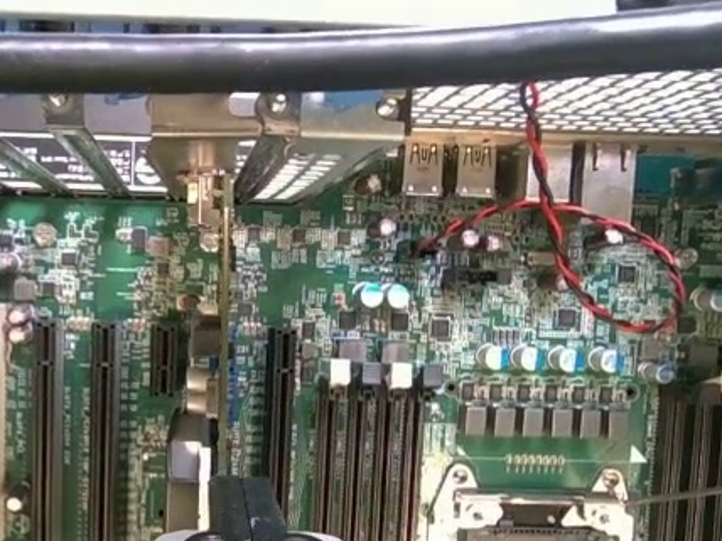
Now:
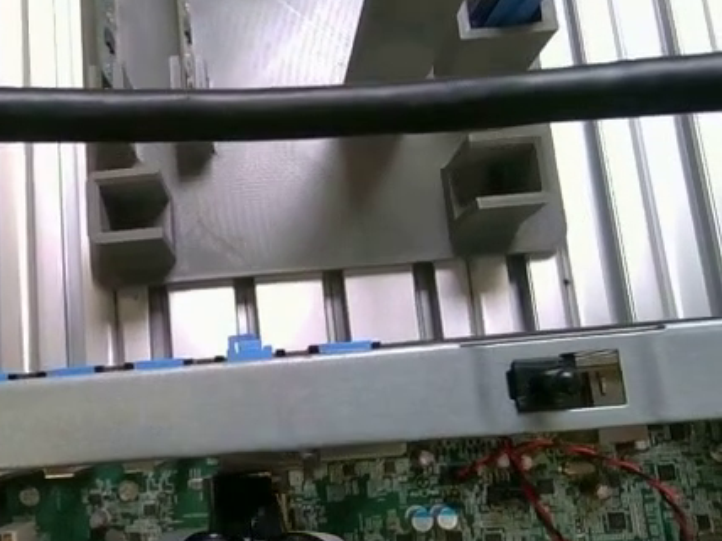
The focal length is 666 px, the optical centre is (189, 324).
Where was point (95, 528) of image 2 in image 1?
[2, 273]
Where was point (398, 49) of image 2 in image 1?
out of view
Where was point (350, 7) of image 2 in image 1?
out of view
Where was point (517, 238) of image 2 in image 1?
hidden
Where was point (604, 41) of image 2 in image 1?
out of view
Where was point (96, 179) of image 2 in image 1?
out of view
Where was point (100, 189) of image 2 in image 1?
out of view
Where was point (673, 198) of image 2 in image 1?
out of view
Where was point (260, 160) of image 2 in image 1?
out of view
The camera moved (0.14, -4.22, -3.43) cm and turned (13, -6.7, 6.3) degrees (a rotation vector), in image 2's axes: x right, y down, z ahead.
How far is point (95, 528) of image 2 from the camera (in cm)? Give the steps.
Match in image 1: (2, 273)
Lens distortion: small
Corrected for the turn = (2, 273) rotated by (-13, 6.7, -6.3) degrees = (86, 441)
Disparity in y = 441 − 528 = -87 px
Pixels from centre = 441 − 324 = 117 px
Depth = (focal length × move down − pixels from centre × move ahead) / disparity = (666 × (-4.22) − 117 × (-3.43)) / (-87) = (-2810.52 − (-401.31)) / (-87) = -2409.21 / (-87) = 27.7 cm
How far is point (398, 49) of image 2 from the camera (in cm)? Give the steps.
Match in image 1: out of view, so can't triangulate
Depth ≈ 24.2 cm
